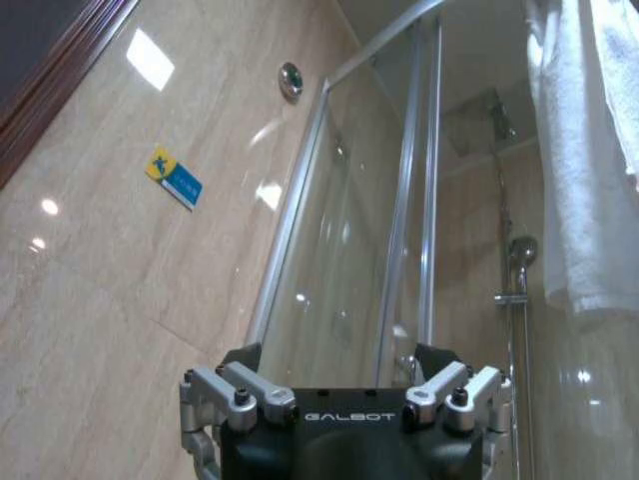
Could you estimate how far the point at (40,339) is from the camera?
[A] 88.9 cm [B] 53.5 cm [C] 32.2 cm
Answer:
B
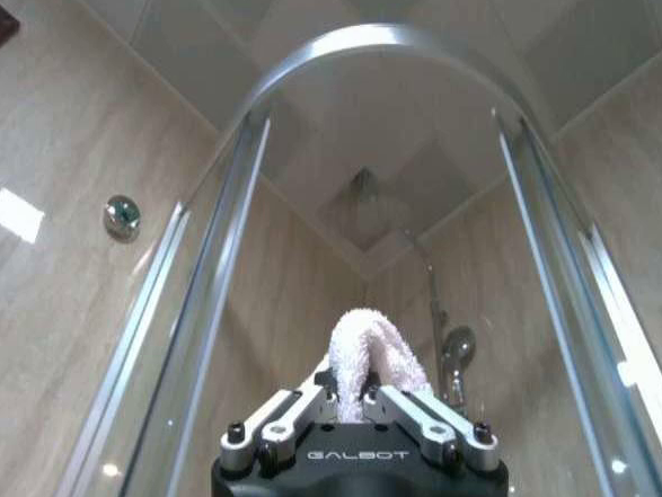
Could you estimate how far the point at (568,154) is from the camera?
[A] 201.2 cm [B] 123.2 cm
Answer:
B
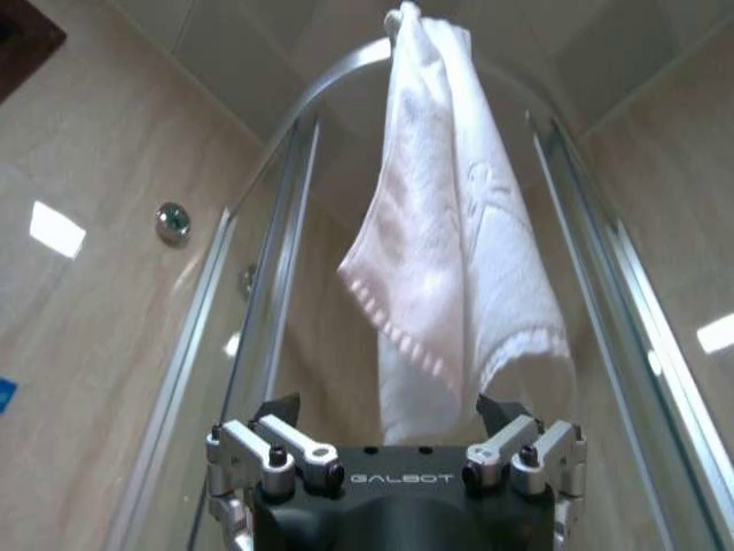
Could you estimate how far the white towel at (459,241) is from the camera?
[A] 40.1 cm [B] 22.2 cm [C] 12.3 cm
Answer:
A
